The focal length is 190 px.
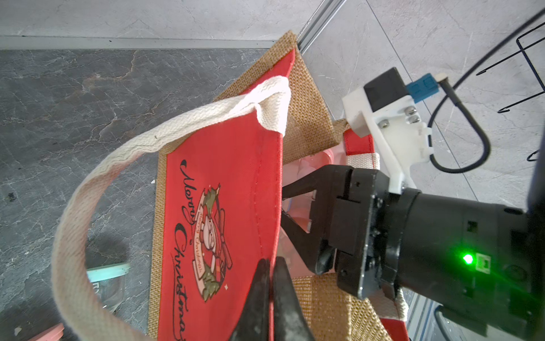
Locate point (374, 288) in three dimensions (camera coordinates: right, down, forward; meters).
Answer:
(0.058, 0.066, 0.108)

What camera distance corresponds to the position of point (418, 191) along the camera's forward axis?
0.340 feet

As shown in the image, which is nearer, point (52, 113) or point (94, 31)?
point (52, 113)

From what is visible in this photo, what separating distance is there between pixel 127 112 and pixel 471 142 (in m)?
0.658

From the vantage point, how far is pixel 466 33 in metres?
0.365

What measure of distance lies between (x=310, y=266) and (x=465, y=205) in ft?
0.270

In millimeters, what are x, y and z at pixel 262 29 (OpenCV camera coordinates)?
(-23, -311, 473)

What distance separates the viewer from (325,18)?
51.7 centimetres

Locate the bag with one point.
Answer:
(236, 166)

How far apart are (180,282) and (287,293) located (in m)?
0.157

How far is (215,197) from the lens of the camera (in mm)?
150

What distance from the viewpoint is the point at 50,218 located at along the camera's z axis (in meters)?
0.212

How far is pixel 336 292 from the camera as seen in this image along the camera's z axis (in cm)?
11.8

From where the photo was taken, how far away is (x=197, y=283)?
0.155 meters

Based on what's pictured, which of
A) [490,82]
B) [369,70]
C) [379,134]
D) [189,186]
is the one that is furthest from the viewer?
[369,70]

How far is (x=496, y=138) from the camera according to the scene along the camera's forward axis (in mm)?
383

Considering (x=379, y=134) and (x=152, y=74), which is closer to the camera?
(x=379, y=134)
